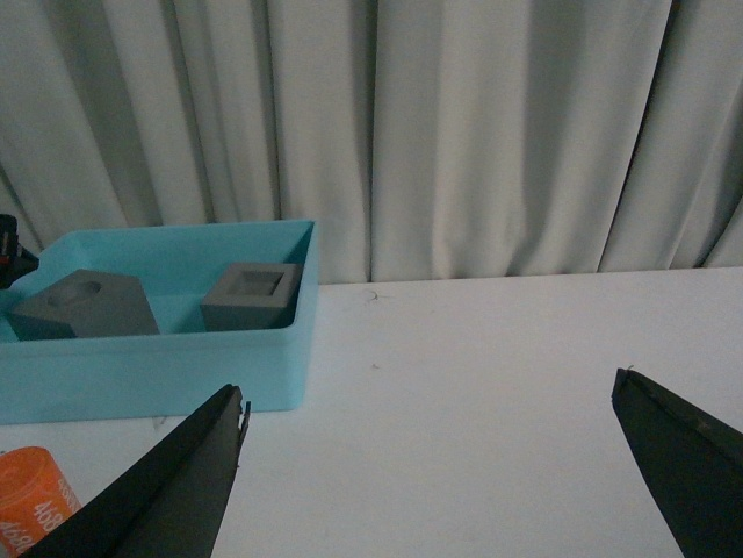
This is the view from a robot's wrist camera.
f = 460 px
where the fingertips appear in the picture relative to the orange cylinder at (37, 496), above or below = above
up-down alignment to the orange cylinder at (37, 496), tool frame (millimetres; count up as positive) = -190
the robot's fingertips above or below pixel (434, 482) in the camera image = above
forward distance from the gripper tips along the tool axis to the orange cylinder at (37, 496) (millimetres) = 106
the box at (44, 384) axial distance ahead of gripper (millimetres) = 230
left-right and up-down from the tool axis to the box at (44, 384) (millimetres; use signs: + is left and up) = (299, -210)
